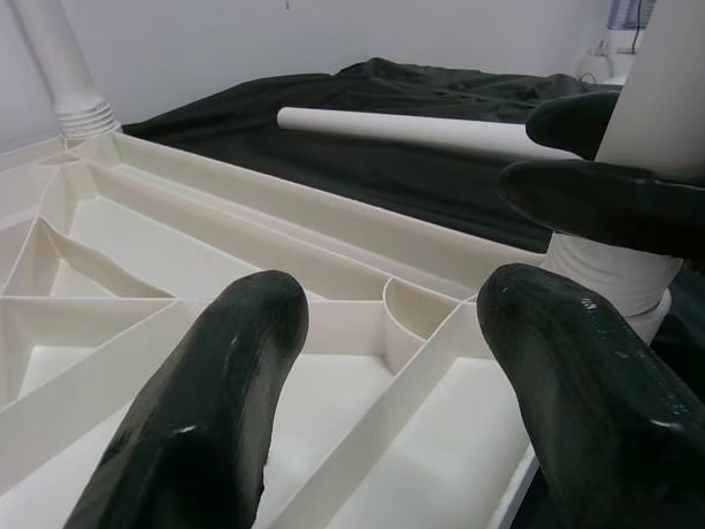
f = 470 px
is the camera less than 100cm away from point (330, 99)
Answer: yes
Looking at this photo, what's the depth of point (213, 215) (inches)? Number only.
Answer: 11.5
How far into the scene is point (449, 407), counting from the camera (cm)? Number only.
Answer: 17.4
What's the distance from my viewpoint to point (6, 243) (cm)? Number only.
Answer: 27.7
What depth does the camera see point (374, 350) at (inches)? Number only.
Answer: 8.2
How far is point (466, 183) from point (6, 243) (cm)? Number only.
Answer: 31.5
